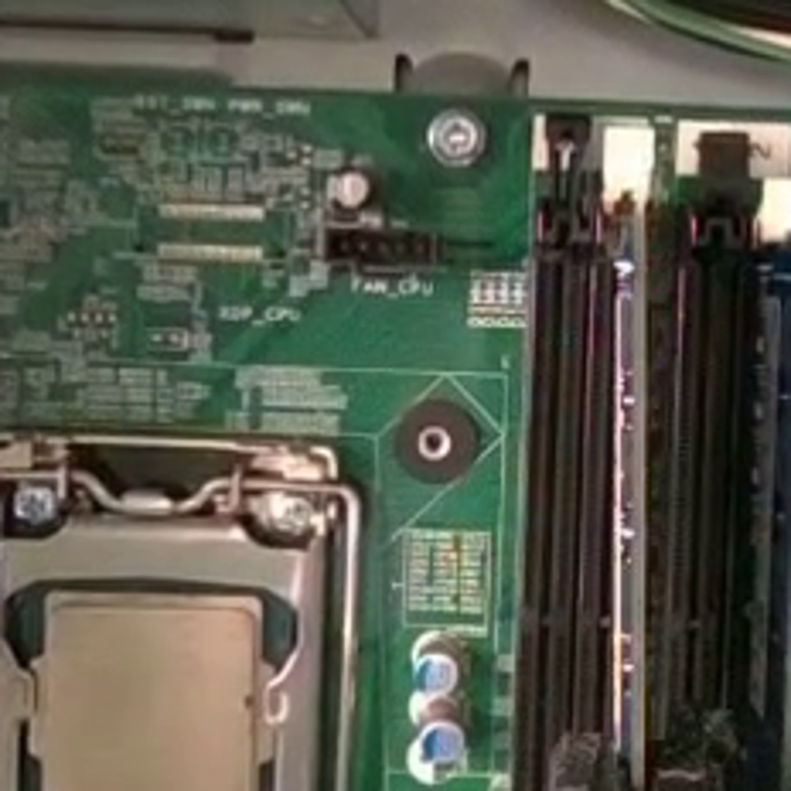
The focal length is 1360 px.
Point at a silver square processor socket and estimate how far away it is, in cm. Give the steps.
Location: (151, 731)
Edges: (35, 712), (260, 712)
Span in the image = 260 − 35 = 225 px
True span ≈ 3.1 cm
Depth = focal length × true span ÷ span in the image = 1360 × 3.1 ÷ 225 = 18.7 cm
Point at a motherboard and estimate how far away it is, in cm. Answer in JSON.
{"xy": [59, 519], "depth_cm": 18.9}
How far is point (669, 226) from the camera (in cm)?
18.8
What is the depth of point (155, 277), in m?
0.19
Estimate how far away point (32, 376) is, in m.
0.19
